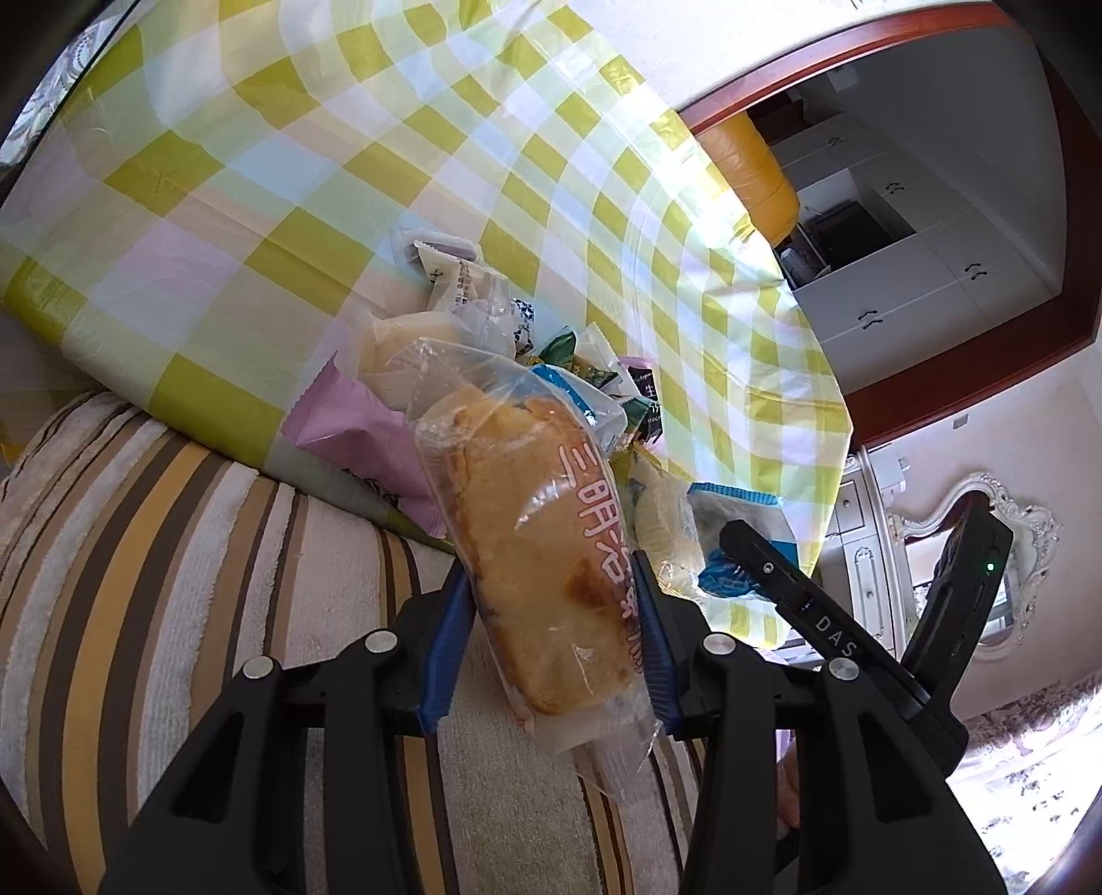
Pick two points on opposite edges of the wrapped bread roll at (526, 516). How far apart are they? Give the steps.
True size: about 4.3 cm
Endpoints: (457, 546), (612, 480)
Apparent size = sqrt((612 - 457)^2 + (546 - 480)^2) = 168 px
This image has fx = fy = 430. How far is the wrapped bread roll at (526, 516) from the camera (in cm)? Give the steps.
Depth = focal length * true size / apparent size = 430 * 4.3 / 168 = 11.0 cm
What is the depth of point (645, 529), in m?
0.28
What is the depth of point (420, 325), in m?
0.18
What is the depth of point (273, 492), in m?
0.13
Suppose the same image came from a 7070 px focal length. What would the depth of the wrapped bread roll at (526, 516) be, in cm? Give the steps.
Depth = focal length * true size / apparent size = 7070 * 4.3 / 168 = 181.0 cm
